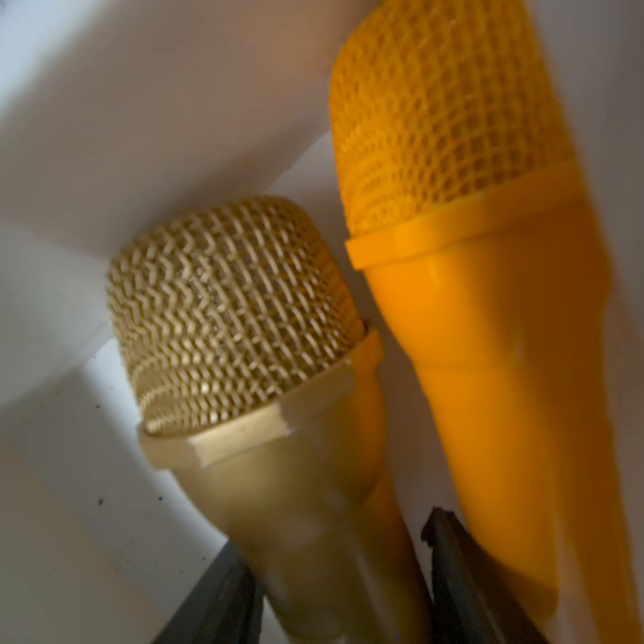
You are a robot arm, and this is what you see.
Input: How much should the hand move in the plane perpendicular to the gripper's axis to point right at the microphone at <252, 354>?
Output: Left: 0.022 m, up: 0.056 m.
